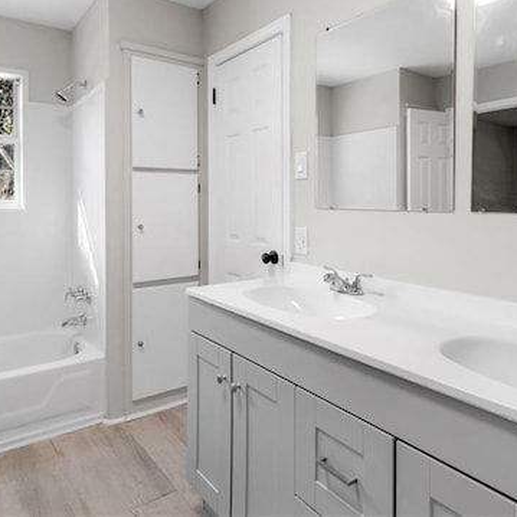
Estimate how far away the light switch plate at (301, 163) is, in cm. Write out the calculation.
Edge pixels: (301, 151), (300, 180)
Actual size ≈ 13.9 cm
Apparent size = √((301 − 300)² + (180 − 151)²) = 29 px
Focal length ≈ 430 px
Distance from the camera = focal length × actual size / apparent size = 430 × 13.9 / 29 = 206.1 cm
